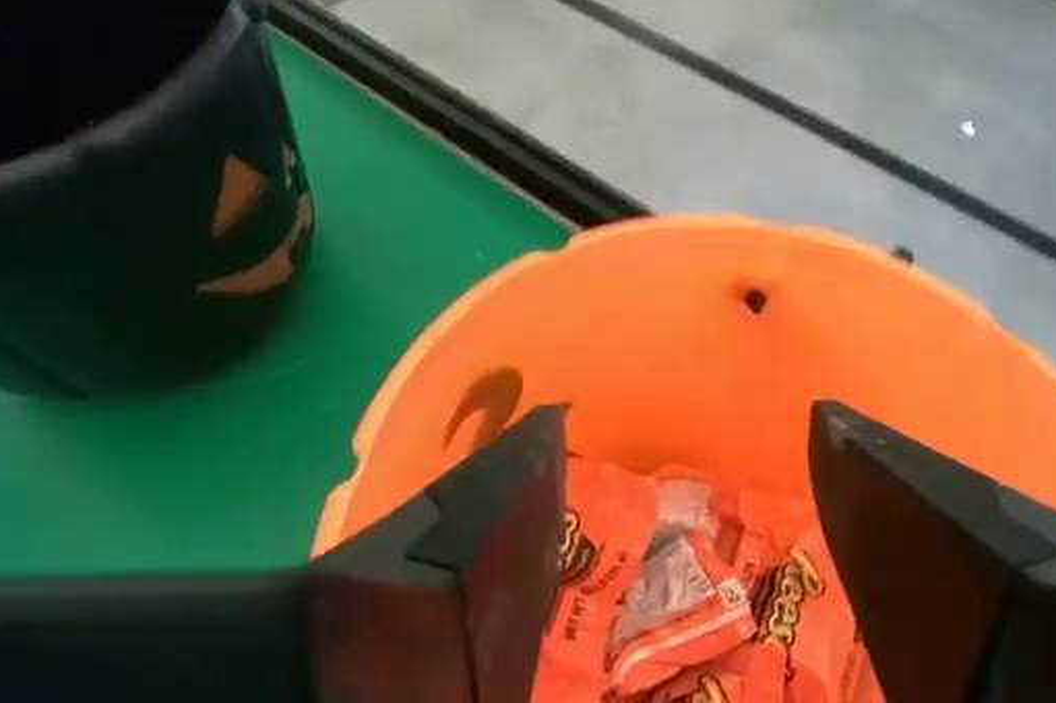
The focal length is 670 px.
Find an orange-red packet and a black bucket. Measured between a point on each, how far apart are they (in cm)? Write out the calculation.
Orange-red packet: at (685, 621), depth ≈ 21.9 cm
Black bucket: at (137, 214), depth ≈ 19.4 cm
Gap in the image plane ≈ 20.7 cm
Depth gap = 21.9 - 19.4 = 2.5 cm
Straight-line distance = √(gap in the image plane² + depth gap²) = √(20.7² + 2.5²) = 20.9 cm
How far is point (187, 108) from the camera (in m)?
0.186
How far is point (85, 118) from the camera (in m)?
0.305
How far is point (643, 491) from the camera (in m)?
0.243
